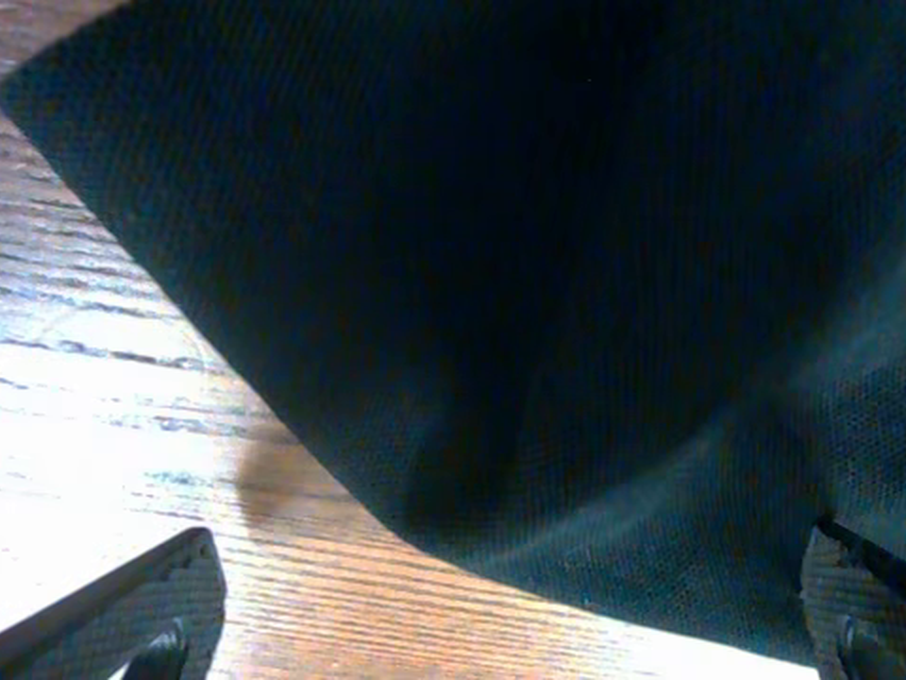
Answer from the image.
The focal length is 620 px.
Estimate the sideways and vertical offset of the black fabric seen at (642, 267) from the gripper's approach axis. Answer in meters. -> right: 0.02 / up: 0.04
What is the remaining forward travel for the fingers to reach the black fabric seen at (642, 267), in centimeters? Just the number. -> 1
